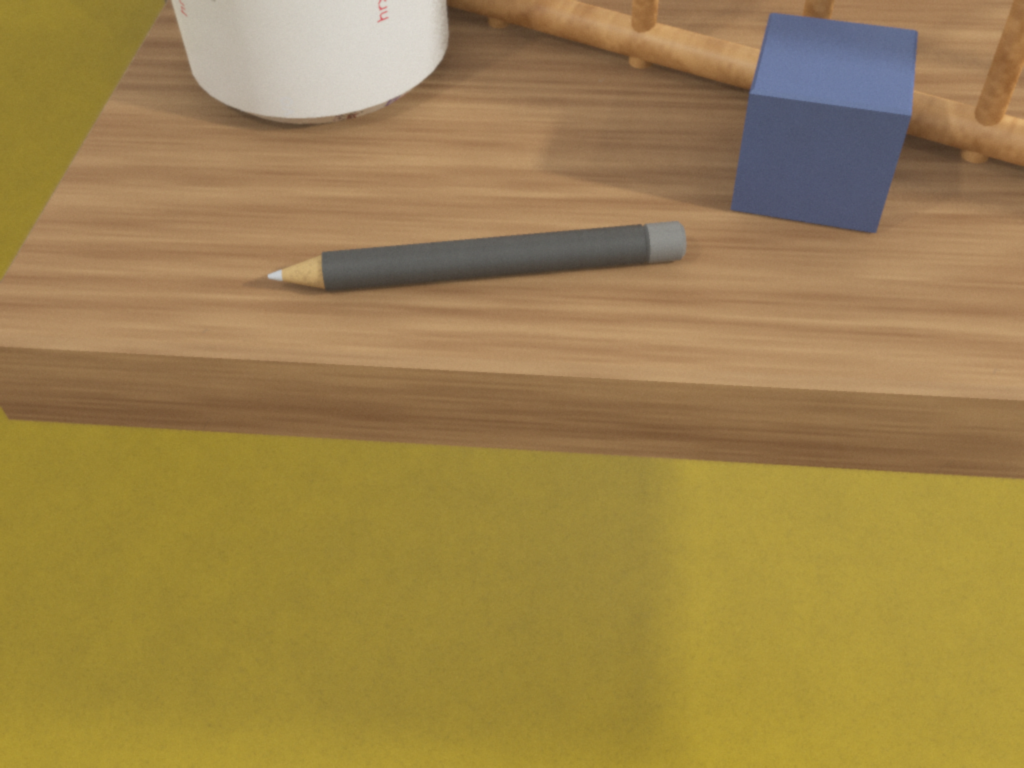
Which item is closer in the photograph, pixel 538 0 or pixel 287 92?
pixel 287 92

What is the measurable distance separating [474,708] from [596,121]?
0.86m

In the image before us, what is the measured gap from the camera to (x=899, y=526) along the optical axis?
117.1 centimetres

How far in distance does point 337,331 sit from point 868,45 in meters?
0.13

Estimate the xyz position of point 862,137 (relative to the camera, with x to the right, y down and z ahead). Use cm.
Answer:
(7.5, -5.3, 22.7)

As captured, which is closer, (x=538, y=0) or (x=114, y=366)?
(x=114, y=366)

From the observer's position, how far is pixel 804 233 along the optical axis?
0.808ft

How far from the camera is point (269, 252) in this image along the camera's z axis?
247 mm

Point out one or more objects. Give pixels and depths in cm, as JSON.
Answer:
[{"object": "block", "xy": [825, 121], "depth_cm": 22.7}]

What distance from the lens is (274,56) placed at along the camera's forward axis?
0.848 ft

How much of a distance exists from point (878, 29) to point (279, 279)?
0.15m

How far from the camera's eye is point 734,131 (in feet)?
0.90

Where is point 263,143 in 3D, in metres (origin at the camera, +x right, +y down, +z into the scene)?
(-0.064, -0.062, 0.275)

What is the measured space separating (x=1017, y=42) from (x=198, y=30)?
192mm

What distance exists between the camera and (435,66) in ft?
0.94

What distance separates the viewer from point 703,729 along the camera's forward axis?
40.37 inches

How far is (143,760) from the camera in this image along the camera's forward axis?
102.0cm

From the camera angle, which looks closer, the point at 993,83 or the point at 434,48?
the point at 993,83
